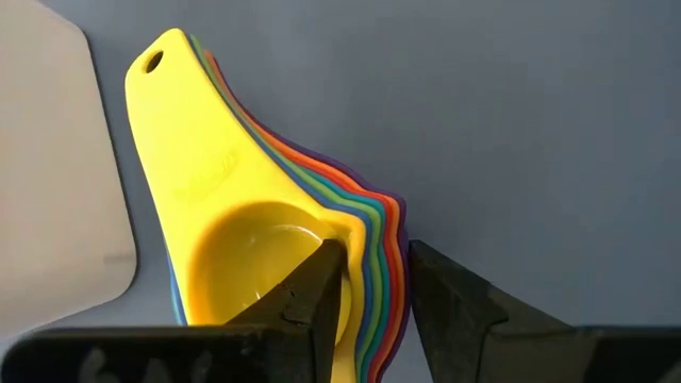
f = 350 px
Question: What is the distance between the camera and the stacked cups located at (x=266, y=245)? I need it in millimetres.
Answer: It's about 112mm away.

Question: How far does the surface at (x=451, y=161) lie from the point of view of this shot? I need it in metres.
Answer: It's about 0.153m away.

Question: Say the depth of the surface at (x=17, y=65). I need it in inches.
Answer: Close to 6.6in.

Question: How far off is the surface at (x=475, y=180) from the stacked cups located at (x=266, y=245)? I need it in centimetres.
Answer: It's about 9.4cm.

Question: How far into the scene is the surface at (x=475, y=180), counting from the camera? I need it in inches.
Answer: About 5.9in.

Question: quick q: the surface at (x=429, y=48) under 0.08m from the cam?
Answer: no

